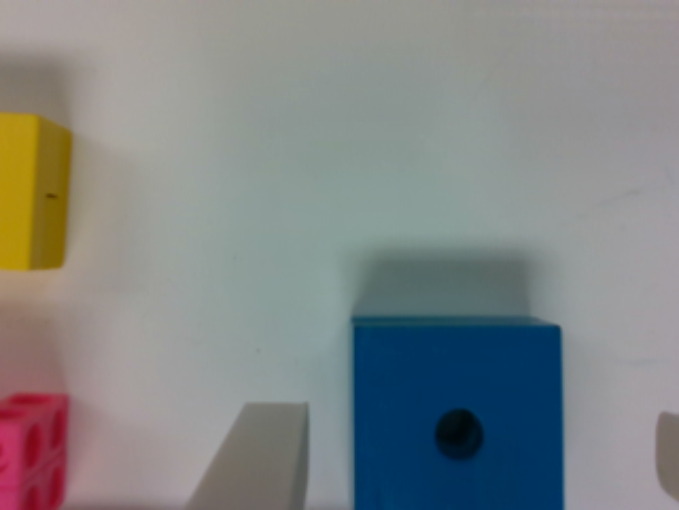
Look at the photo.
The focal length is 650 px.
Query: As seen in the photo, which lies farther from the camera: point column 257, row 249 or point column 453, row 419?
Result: Point column 257, row 249 is further away.
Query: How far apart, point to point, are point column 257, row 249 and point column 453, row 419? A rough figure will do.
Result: About 77 mm, straight-line.
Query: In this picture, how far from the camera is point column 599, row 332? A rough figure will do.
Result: That's 207 mm.
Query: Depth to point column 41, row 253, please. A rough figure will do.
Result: I'd say 186 mm.
